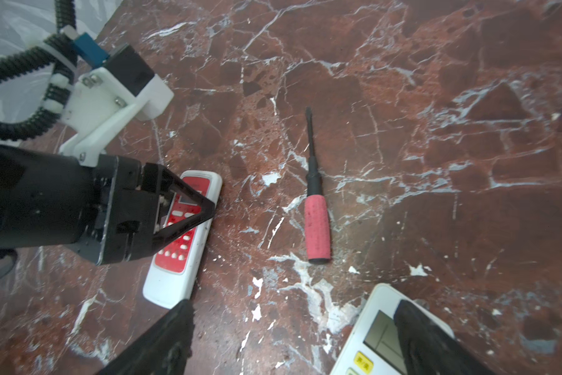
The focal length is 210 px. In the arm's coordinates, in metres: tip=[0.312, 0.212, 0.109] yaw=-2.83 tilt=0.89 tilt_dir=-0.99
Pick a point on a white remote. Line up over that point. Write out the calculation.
White remote: pixel (373, 328)
Spot straight below the gripper: (324, 294)
Gap right in the image ≈ 0.036 m
Gap up in the image ≈ -0.019 m
Image right, in the arm's axes = (cos(yaw), sin(yaw)) = (cos(-2.83), sin(-2.83)) = (-0.952, -0.307)
Image up, in the arm's axes = (-sin(yaw), cos(yaw)) = (0.307, -0.952)
Move = gap right × image right + gap up × image up = 0.036 × (-0.952, -0.307) + (-0.019) × (0.307, -0.952) = (-0.040, 0.007) m
Target = tip + move = (0.312, 0.212) + (-0.040, 0.007) = (0.272, 0.219) m
Length of the move = √((-0.040)² + 0.007²) = 0.041 m
Lined up already (within 0.02 m)? 0.041 ≥ 0.02, so no
